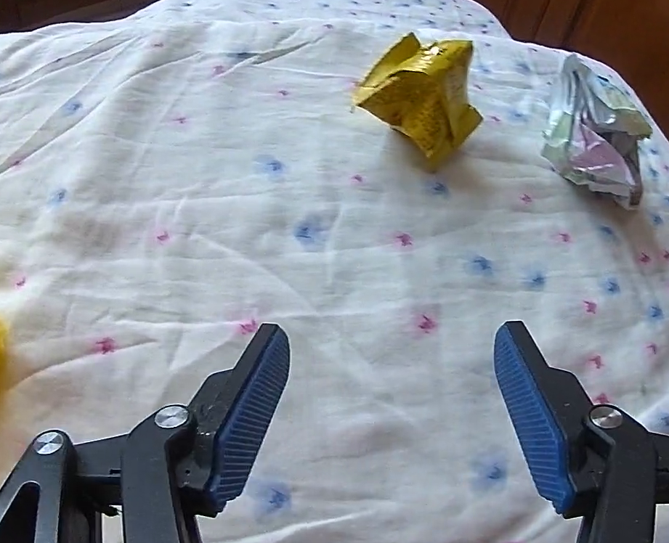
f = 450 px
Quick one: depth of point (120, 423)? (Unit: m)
0.145 metres.
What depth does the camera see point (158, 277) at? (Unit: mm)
176 millimetres.
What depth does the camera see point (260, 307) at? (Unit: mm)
174 millimetres.
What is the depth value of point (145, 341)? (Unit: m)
0.162 metres.
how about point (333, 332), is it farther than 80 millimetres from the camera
Yep.
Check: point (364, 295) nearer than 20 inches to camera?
Yep.
